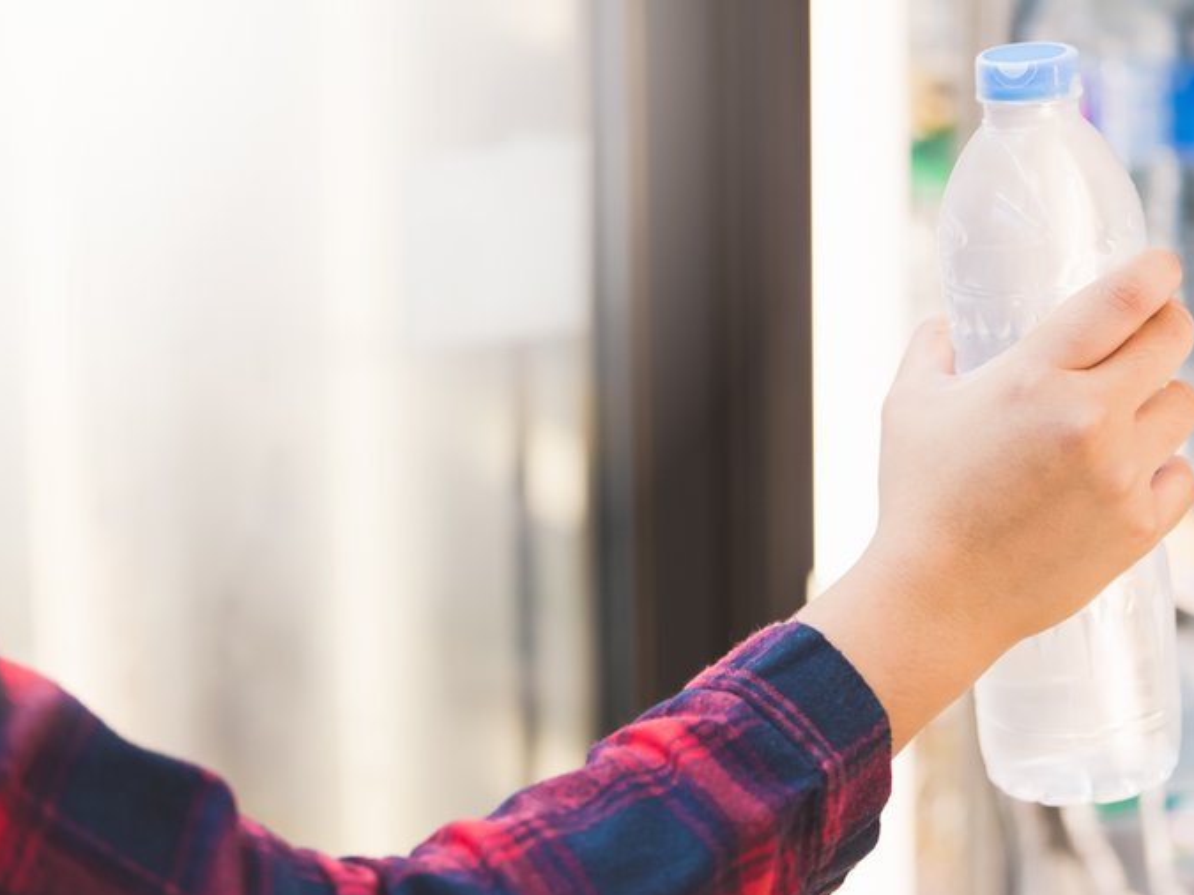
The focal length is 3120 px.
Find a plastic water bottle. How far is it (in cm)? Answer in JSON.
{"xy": [996, 299], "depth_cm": 94.1}
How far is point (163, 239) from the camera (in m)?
1.294
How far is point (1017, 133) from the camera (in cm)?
91.1
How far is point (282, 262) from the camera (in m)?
1.329
